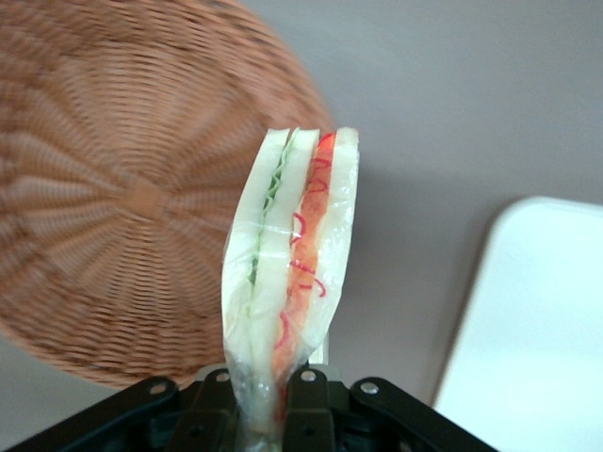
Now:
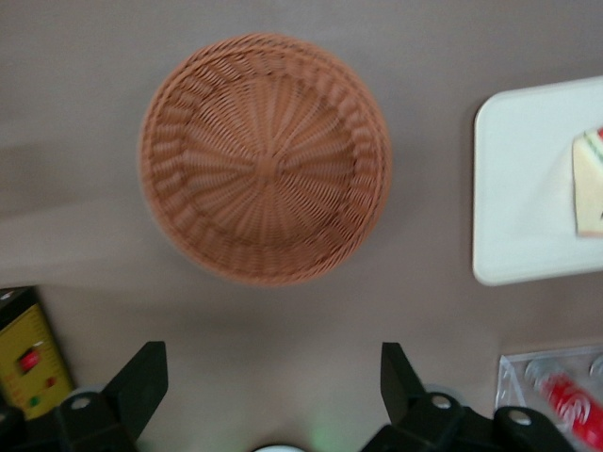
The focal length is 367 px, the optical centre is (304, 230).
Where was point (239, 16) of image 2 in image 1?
out of view
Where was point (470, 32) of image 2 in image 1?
[525, 90]
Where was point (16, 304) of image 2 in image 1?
out of view
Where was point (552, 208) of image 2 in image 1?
[565, 383]
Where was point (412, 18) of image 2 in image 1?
[441, 37]
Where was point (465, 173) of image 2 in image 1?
[455, 298]
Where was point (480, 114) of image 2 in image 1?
[503, 219]
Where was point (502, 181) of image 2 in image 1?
[505, 324]
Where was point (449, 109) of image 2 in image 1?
[459, 197]
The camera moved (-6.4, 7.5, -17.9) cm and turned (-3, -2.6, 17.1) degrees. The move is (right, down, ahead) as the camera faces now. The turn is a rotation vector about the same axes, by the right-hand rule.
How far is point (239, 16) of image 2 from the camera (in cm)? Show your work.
In image 1: out of view, so can't triangulate
Depth by eye ≈ 41.4 cm
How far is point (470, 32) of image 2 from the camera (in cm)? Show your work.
In image 1: (525, 90)
Lens distortion: small
Without the rotation = (525, 90) rotated by (3, 2.6, -17.1) degrees = (497, -1)
Parallax in y = -1 − 32 = -33 px
Pixels from centre = -1 − 230 = -231 px
Depth = (focal length × move down − pixels from centre × move ahead) ÷ parallax = (367 × 7.5 − (-231) × (-17.9)) ÷ (-33) = (2752.5 − 4134.9) ÷ (-33) = -1382.4 ÷ (-33) = 41.9 cm
